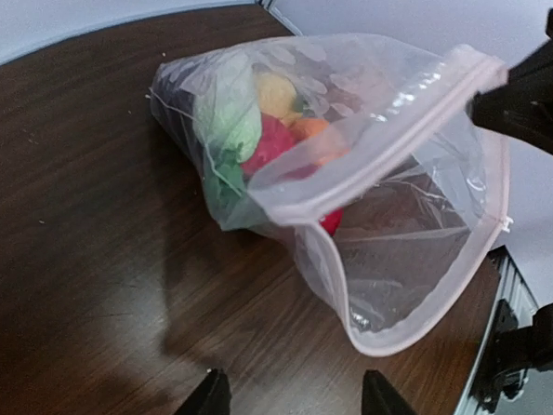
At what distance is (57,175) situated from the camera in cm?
24.3

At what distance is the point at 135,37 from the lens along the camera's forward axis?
1.185 feet

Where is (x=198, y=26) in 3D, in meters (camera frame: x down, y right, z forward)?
(-0.282, -0.124, 0.424)

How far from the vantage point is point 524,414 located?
34.1cm

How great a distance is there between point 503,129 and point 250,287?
0.23 m

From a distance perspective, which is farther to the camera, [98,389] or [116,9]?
[116,9]

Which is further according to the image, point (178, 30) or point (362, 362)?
point (178, 30)

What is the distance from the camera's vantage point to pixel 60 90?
0.28m

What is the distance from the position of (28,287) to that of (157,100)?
0.21 metres

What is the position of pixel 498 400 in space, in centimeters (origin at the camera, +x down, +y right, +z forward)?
(28.5, 32.9, 31.9)

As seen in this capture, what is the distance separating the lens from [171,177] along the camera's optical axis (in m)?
0.29

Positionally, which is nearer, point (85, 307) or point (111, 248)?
point (85, 307)

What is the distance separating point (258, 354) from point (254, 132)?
0.18 meters

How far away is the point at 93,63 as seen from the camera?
314mm

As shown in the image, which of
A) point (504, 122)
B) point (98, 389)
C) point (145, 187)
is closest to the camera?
point (504, 122)

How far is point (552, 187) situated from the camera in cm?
39.3

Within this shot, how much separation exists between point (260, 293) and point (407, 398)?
0.691ft

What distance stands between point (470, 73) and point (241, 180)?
16.1 centimetres

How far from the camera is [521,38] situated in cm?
32.8

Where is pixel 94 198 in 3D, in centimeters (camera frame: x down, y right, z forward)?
(-1.0, -16.5, 25.1)

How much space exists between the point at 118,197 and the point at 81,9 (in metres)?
0.30

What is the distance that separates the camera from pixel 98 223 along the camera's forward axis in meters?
0.24

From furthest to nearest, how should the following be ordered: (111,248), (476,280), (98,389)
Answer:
(476,280) → (111,248) → (98,389)
